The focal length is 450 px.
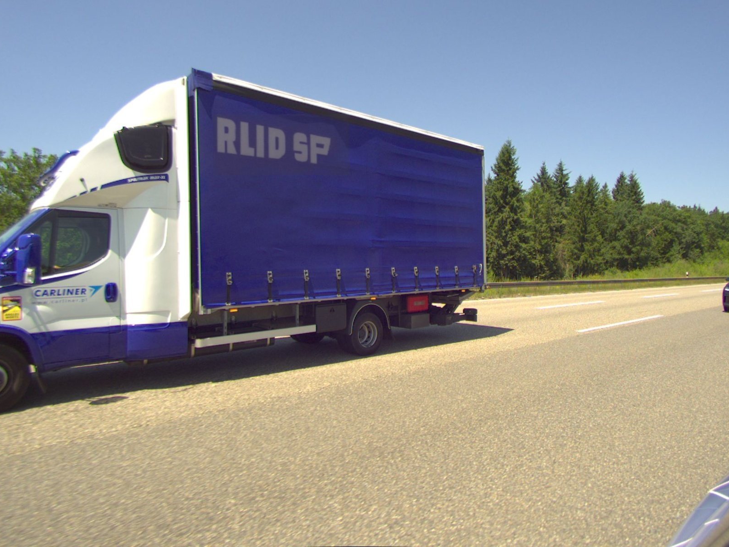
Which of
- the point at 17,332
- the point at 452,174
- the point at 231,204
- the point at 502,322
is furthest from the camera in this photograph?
the point at 502,322

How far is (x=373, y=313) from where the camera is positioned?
7894 mm

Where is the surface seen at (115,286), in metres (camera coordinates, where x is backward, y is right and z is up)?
(-5.34, -2.95, -0.15)

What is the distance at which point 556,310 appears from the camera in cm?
1628

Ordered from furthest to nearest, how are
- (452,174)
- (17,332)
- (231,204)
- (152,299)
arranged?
(452,174)
(231,204)
(152,299)
(17,332)

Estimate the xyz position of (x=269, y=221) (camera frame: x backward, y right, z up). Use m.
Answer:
(-6.30, -1.33, 0.70)

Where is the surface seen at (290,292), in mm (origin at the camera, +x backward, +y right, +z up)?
(-6538, -1062, -269)

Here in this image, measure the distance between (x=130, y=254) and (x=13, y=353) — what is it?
1526mm

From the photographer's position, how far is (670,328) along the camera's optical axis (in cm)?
1113

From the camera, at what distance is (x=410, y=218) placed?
819 centimetres

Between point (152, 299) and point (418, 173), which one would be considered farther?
point (418, 173)

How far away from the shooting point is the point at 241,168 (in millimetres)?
6028

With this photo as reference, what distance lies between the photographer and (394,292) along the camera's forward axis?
7.93 m

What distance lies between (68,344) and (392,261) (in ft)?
16.0

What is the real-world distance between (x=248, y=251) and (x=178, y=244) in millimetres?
891

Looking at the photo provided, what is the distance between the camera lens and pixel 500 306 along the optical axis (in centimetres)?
1818

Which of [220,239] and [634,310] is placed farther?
[634,310]

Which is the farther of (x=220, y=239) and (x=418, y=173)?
(x=418, y=173)

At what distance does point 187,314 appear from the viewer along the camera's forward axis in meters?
5.82

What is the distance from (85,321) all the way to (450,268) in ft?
20.6

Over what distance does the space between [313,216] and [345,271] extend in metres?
1.01

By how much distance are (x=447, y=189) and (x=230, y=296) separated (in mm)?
4810

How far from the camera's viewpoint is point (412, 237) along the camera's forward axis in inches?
324
